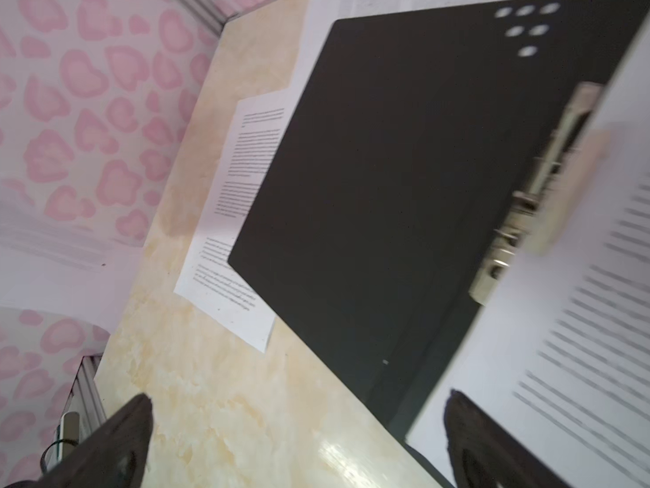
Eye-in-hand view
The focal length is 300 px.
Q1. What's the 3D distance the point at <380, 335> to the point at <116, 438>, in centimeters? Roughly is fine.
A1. The point at <380, 335> and the point at <116, 438> are 19 cm apart.

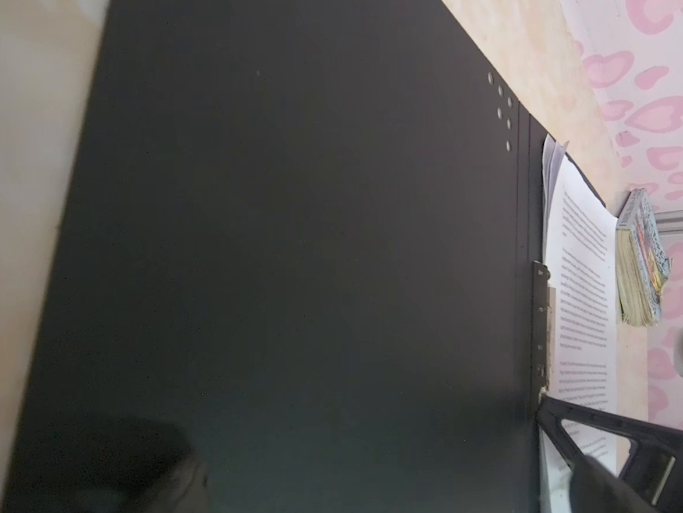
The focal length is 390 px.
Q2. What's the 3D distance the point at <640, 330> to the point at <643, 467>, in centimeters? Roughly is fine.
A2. The point at <640, 330> and the point at <643, 467> are 50 cm apart.

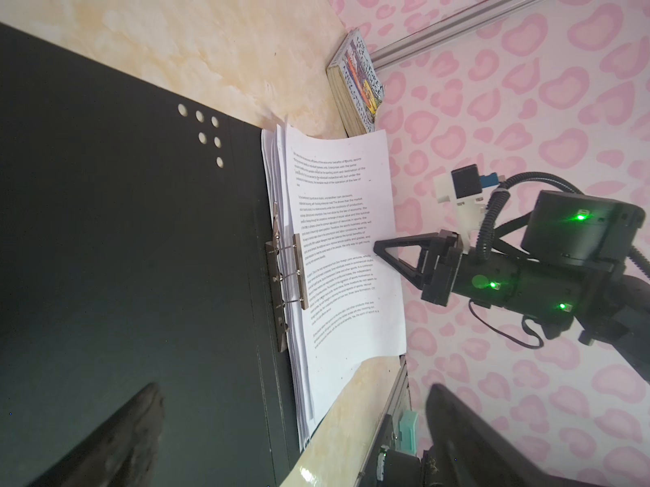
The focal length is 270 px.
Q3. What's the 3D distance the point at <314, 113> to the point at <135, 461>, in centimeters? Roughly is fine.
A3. The point at <314, 113> and the point at <135, 461> are 38 cm apart.

